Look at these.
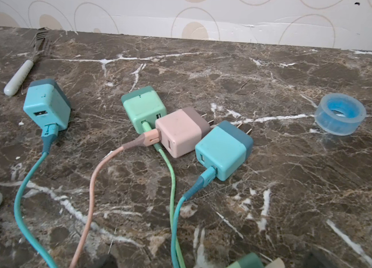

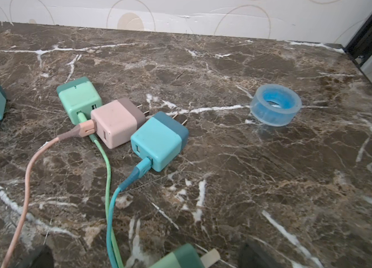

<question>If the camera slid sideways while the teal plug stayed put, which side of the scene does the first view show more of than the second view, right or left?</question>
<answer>left</answer>
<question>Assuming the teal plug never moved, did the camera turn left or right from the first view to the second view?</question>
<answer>right</answer>
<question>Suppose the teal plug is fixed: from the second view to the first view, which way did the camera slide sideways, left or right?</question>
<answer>left</answer>
